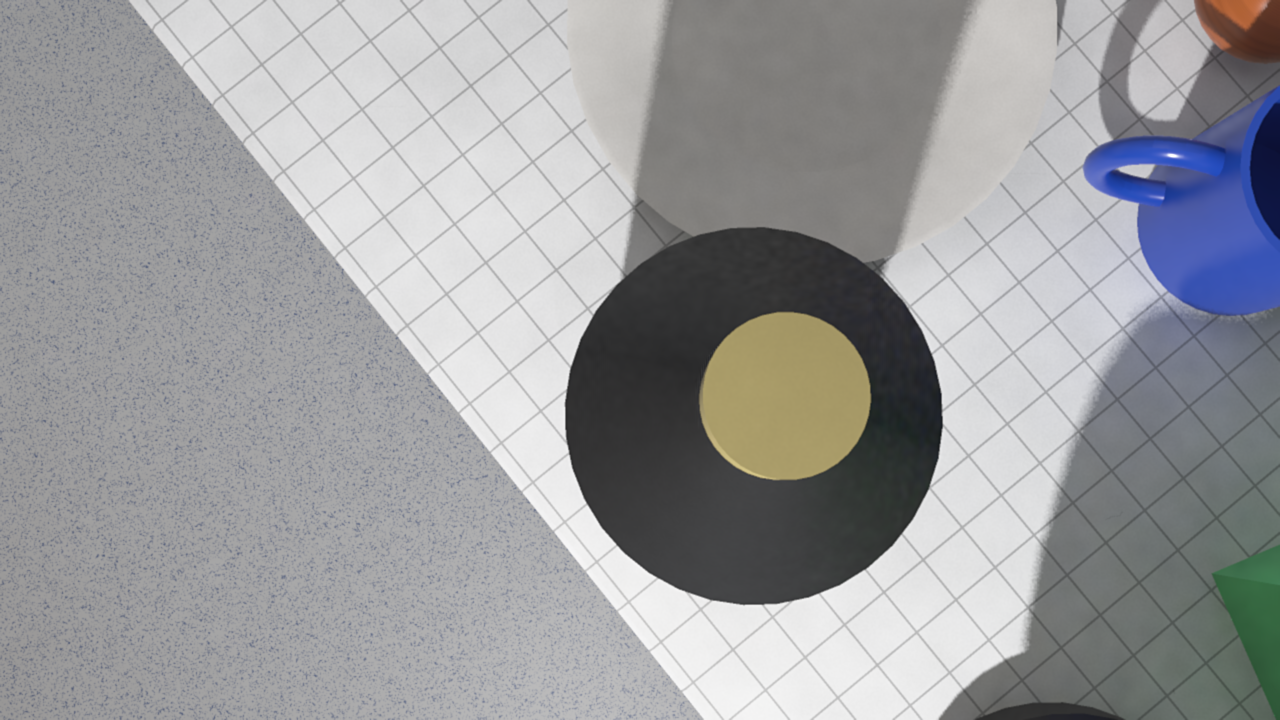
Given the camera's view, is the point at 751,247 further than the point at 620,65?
No

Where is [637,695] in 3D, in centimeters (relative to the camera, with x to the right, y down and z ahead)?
(-0.3, 33.6, 146.8)

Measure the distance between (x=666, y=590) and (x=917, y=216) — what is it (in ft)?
0.568

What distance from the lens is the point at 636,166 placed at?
559 mm

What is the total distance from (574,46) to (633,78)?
27 millimetres

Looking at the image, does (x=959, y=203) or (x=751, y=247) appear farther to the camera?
(x=959, y=203)

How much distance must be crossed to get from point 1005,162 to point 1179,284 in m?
0.082

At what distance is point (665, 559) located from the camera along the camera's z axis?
0.328m

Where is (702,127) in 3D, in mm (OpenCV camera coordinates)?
(25, -92, 577)

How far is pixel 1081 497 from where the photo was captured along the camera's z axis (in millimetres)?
569

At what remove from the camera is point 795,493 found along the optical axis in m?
0.290

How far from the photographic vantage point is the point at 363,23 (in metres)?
0.585

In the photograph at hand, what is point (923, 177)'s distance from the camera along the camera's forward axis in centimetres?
56.7

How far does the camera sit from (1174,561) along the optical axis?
567 mm

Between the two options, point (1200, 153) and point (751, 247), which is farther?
point (1200, 153)

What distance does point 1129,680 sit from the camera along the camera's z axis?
1.850 ft

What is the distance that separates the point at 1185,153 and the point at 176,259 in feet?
3.966
